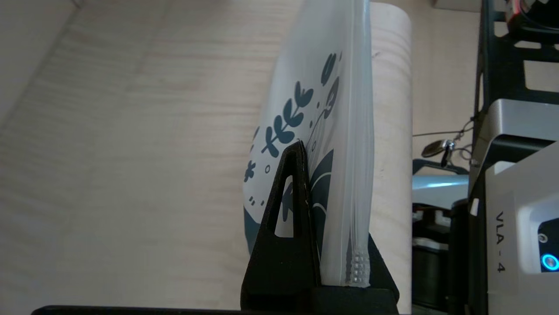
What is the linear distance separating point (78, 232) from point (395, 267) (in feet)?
0.775

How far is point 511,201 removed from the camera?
0.288 meters

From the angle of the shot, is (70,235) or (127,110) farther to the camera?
(127,110)

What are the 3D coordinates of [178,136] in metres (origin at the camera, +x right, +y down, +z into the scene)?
(-0.087, -0.021, 0.244)

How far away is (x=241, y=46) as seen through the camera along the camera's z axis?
0.907 ft

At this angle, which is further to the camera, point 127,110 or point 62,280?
point 127,110

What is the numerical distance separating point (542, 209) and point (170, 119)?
1.159ft

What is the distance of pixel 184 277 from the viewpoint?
0.199m

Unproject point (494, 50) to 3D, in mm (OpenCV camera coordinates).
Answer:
(302, -155, 394)

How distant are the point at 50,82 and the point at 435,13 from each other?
4.890 ft

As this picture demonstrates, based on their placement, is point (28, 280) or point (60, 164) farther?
point (60, 164)

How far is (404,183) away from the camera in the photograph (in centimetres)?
22.0

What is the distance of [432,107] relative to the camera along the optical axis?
3.583ft

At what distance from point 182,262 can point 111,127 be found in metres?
0.139

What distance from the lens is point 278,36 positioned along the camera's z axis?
10.97 inches

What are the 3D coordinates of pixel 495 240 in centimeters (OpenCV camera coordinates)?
(23.0, 8.6, 30.0)

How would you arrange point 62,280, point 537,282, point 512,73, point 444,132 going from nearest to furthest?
point 62,280
point 537,282
point 512,73
point 444,132

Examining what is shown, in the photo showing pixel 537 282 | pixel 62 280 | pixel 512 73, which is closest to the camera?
pixel 62 280

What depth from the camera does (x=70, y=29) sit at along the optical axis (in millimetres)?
300

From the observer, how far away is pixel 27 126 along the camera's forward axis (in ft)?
0.842

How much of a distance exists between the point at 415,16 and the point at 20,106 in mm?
1466

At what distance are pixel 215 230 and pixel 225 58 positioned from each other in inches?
6.37

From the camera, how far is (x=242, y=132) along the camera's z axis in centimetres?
24.2
